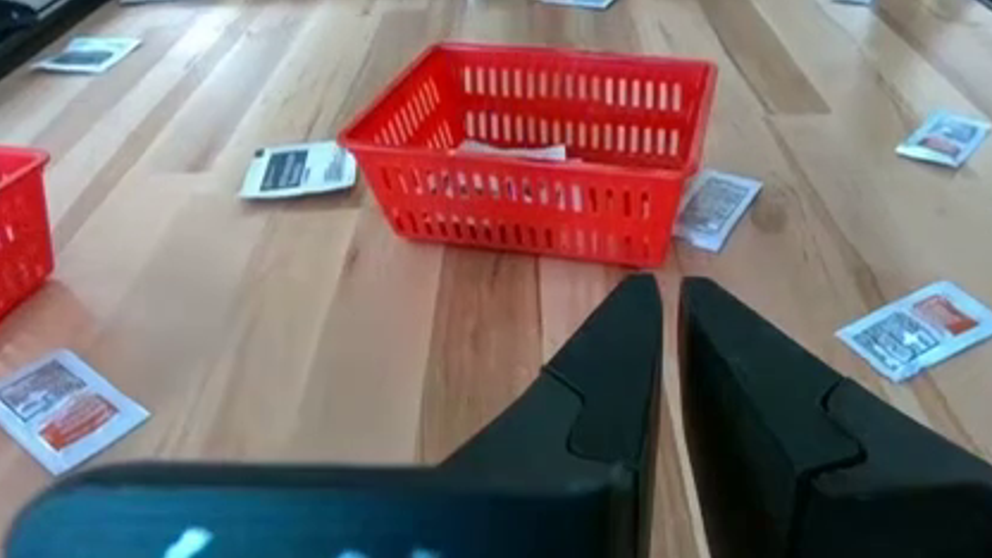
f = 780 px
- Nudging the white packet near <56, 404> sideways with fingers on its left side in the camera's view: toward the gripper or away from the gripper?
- Toward the gripper.
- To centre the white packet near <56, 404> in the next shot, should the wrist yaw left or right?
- Left.
